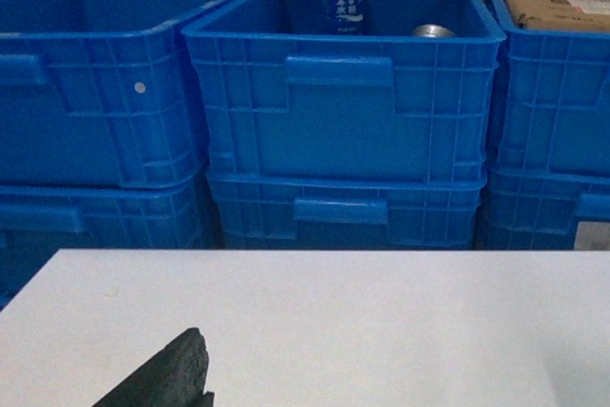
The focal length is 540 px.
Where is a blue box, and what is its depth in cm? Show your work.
Location: (386, 103)
Edges: (199, 73), (490, 82)
Size in the image = √((490 - 199)² + (82 - 73)²) = 291 px
Physical size ≈ 29.1 cm
Distance = focal length × physical size / size in the image = 540 × 29.1 / 291 = 54.0 cm
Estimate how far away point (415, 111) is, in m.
0.55
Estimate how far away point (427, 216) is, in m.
0.61
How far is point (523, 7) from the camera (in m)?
0.66
